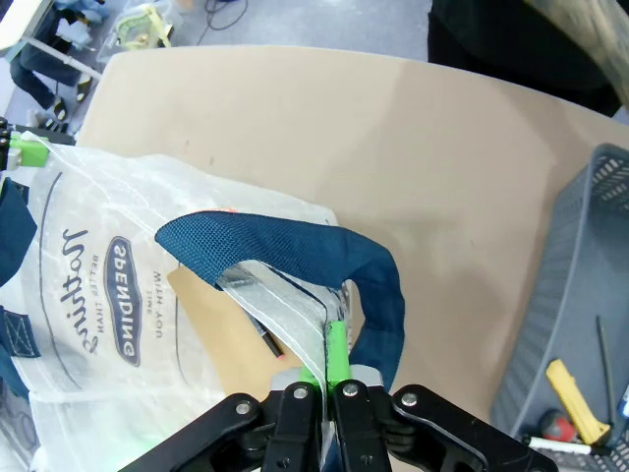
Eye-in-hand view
estimated depth of pixel (344,393) (centimetres): 9.7
estimated depth of pixel (489,260) (centimetres): 32.1
estimated depth of pixel (319,189) (centimetres): 38.8
estimated depth of pixel (258,154) (centimetres): 41.6
